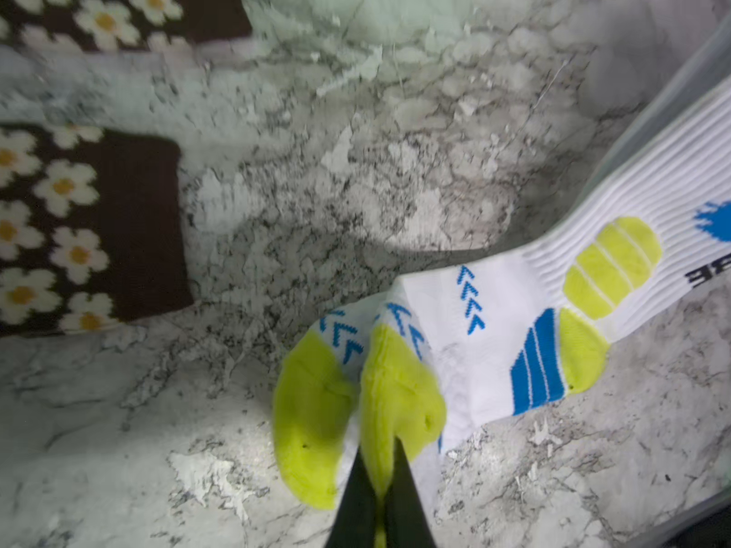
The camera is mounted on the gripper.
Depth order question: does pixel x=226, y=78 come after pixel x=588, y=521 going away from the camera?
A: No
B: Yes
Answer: A
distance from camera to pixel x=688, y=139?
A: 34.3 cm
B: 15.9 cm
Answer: B
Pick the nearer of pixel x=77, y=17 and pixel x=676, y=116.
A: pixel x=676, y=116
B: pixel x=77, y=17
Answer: B
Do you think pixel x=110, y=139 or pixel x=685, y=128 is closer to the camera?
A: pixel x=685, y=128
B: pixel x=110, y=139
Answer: B
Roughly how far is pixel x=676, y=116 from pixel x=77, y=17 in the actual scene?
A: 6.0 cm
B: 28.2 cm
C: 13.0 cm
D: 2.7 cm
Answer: B
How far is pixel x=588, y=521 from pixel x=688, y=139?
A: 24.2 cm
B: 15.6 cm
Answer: A
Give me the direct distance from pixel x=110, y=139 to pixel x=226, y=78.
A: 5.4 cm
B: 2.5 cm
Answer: A
